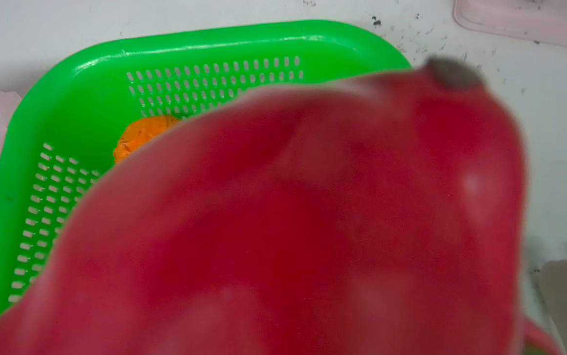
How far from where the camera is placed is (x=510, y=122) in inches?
11.94

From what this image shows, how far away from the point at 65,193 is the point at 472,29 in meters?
0.39

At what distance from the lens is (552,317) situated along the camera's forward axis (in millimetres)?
254

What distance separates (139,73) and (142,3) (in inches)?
7.41

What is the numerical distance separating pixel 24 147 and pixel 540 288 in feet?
1.21

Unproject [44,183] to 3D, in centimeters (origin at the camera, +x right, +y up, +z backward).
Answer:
(-16.4, -0.4, -20.6)

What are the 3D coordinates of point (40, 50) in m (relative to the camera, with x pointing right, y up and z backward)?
(-0.279, 0.136, -0.343)

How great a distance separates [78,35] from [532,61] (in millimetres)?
467

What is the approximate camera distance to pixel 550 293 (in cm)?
25.4

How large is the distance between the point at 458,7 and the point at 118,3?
1.204 ft

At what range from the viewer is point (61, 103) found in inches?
8.53

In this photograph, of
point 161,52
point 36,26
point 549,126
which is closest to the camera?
point 161,52

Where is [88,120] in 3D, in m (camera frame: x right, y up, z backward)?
(-0.152, 0.042, -0.238)

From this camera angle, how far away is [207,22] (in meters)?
0.36

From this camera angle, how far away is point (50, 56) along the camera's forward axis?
0.34 meters

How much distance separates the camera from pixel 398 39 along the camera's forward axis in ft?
1.13

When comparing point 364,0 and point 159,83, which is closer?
point 159,83

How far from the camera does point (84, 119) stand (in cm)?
23.5

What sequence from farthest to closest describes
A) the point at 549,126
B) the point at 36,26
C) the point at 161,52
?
1. the point at 36,26
2. the point at 549,126
3. the point at 161,52

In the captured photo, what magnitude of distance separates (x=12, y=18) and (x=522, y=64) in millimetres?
556

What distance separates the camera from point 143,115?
0.26 meters
